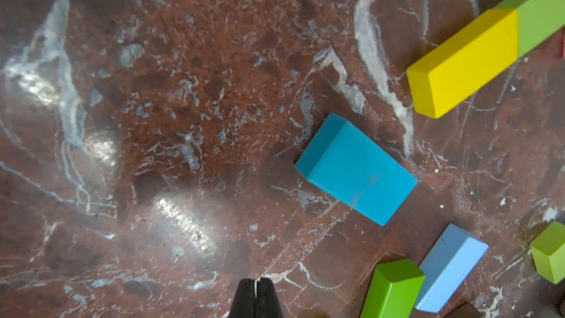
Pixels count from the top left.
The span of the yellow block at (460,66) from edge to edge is 1.1 in.
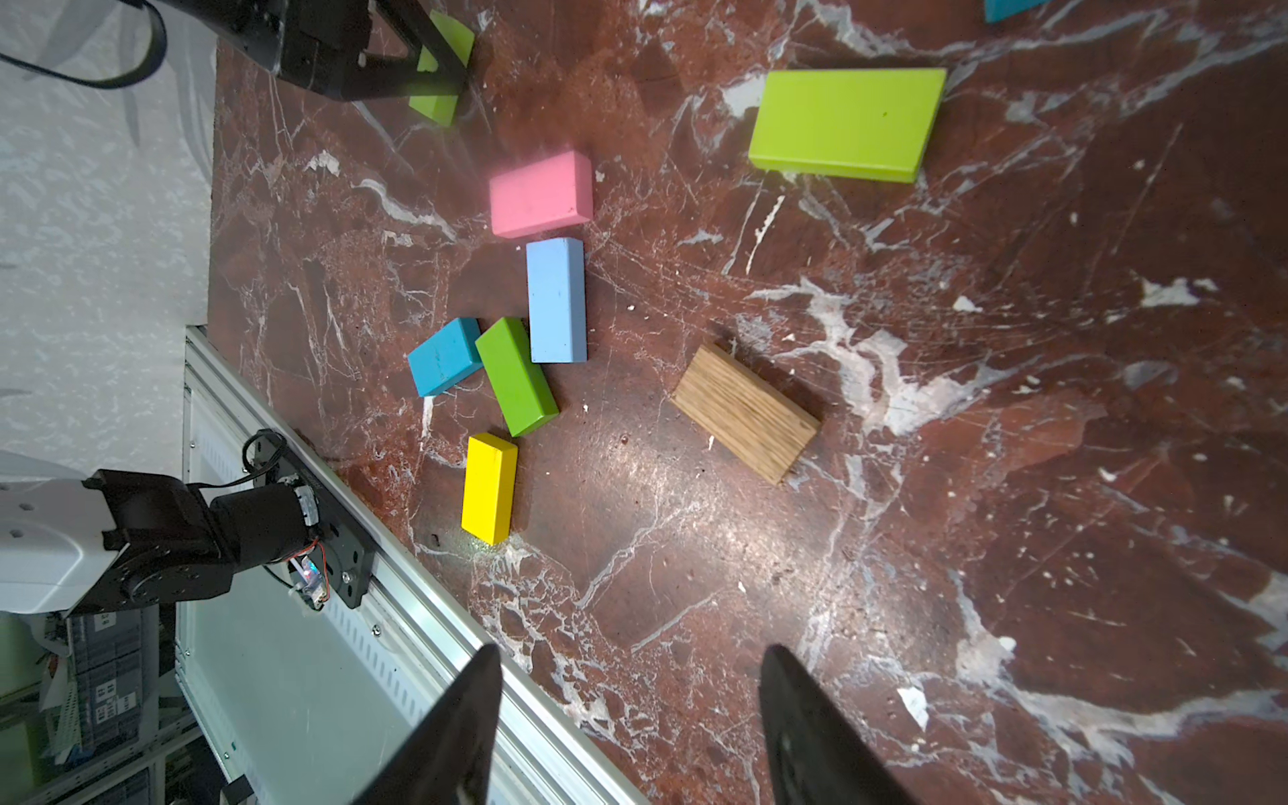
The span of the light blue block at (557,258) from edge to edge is 1.2 in.
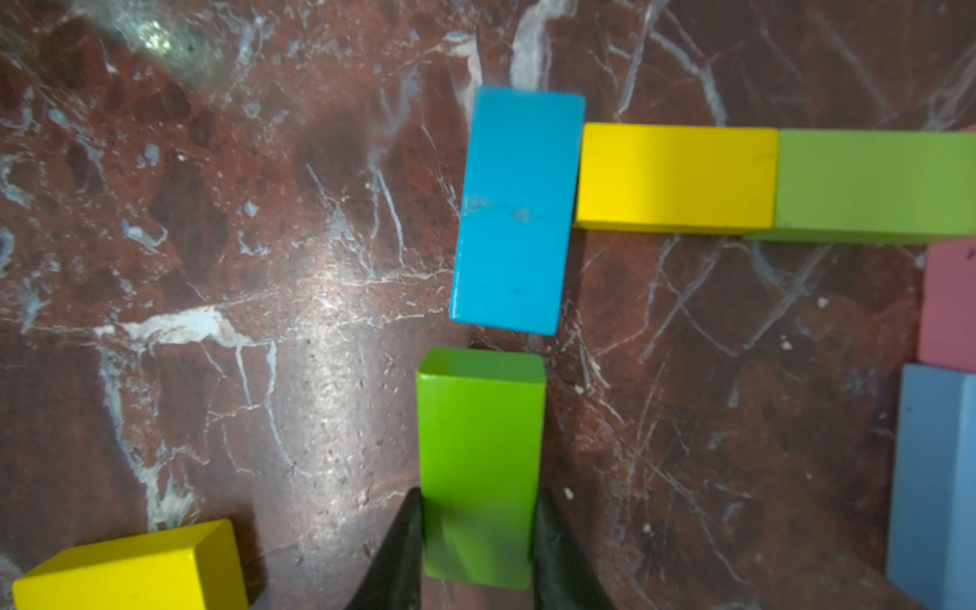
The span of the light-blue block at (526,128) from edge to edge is 1.1 in.
